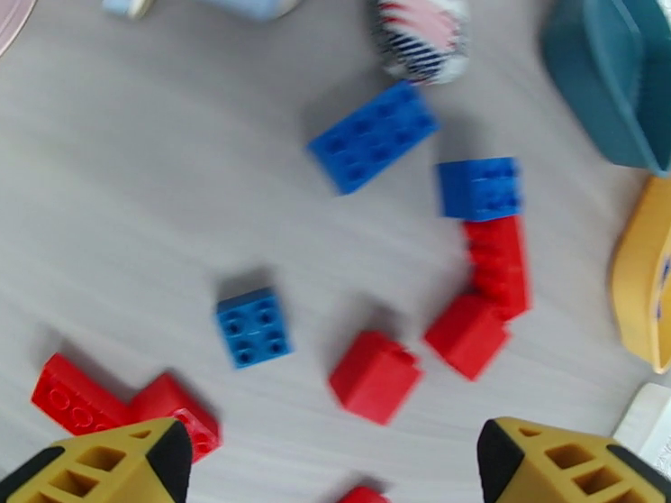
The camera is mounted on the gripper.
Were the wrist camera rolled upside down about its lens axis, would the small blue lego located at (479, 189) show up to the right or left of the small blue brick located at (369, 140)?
Left.

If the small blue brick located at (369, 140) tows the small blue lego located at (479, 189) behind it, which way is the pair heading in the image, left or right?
Left.

